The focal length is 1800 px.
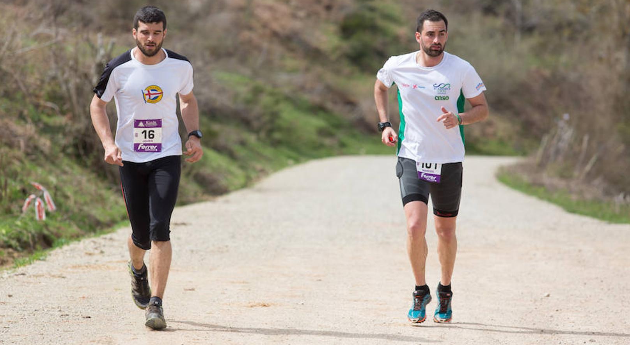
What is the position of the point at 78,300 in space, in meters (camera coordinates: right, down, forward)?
(-2.04, 1.11, 15.55)

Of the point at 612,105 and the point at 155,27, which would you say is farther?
the point at 612,105

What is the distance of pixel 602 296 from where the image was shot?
56.6 feet

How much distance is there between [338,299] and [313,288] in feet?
4.12

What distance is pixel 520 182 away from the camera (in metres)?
51.5

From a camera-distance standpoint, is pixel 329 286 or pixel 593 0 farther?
pixel 593 0

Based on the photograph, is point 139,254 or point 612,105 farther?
point 612,105

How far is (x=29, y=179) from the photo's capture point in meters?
27.4

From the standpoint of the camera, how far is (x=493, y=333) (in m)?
13.5

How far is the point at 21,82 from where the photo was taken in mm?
32091

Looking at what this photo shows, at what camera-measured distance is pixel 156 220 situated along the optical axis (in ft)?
43.4

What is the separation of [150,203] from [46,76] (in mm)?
23132

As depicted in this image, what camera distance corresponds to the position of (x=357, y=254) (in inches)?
912

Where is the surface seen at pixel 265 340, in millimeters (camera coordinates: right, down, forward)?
(-347, 1178, 12617)

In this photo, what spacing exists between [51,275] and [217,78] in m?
48.0

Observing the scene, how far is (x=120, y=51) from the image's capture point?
1607 inches

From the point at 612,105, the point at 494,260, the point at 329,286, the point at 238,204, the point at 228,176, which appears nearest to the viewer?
the point at 329,286

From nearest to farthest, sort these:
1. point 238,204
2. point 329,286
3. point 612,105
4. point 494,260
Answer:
point 329,286
point 494,260
point 238,204
point 612,105

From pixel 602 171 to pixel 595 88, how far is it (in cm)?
883

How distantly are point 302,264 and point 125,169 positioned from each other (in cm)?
770

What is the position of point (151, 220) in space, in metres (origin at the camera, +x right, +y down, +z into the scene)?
(-1.22, 0.35, 13.39)

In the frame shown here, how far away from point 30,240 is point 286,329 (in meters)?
10.3

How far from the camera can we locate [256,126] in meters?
76.0
